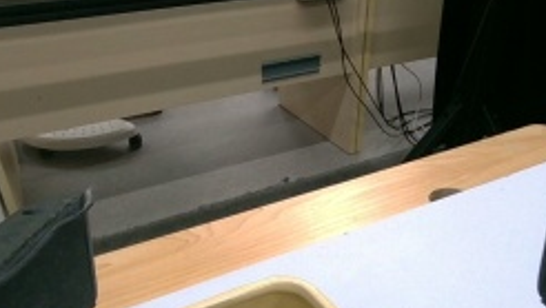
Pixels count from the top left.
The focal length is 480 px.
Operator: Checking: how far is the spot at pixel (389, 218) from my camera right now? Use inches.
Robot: 17.0
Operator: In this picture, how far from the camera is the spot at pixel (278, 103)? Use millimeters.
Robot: 2333
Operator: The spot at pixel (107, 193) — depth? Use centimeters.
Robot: 163.3
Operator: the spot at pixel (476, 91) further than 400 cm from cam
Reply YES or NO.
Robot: NO
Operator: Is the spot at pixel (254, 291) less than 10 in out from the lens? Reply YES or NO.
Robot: YES
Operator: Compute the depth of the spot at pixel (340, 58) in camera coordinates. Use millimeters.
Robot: 1678
